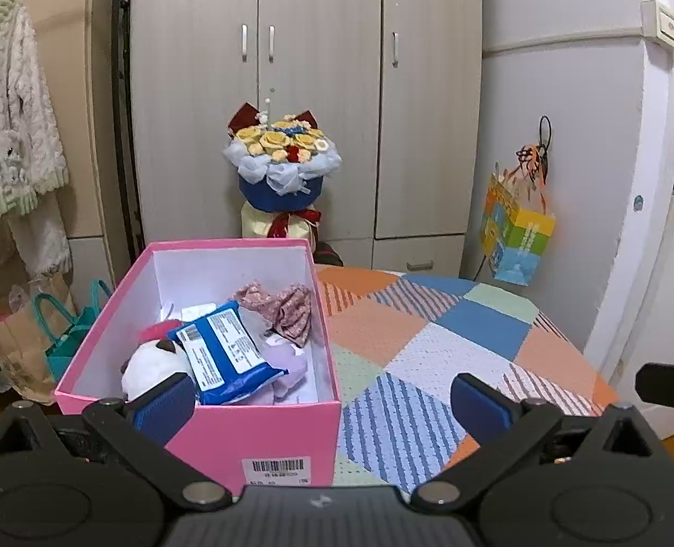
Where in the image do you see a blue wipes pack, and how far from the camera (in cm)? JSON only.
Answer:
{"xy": [222, 353], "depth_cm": 35.7}

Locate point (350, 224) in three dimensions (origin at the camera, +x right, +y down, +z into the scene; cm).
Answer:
(4.1, -15.0, 123.0)

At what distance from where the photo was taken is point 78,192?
1.06 meters

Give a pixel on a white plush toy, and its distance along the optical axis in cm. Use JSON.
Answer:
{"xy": [148, 368], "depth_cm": 31.4}

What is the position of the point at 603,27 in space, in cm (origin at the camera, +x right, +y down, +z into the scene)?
(58.9, -53.8, 60.3)

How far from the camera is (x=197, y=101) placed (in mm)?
963

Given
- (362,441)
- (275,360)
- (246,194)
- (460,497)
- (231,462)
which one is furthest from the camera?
(246,194)

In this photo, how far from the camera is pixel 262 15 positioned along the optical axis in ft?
2.96

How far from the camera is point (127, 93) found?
0.94 metres

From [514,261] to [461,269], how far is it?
516 millimetres

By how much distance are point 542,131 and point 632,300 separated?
0.49m

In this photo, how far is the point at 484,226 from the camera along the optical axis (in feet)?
3.58

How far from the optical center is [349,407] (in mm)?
392

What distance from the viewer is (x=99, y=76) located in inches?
38.63

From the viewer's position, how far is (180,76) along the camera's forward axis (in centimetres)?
92.0

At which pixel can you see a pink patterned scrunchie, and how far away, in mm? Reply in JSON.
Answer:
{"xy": [282, 306], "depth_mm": 440}

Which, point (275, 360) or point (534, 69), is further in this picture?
point (534, 69)

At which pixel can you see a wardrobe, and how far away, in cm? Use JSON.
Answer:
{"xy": [303, 86], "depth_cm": 102.0}

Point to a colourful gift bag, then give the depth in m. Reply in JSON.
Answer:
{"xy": [518, 236], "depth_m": 0.880}

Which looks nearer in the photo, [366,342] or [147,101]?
[366,342]

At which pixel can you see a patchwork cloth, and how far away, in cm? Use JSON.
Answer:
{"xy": [420, 339], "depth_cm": 49.8}

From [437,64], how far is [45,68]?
1.21m

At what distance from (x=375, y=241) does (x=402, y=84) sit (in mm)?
498
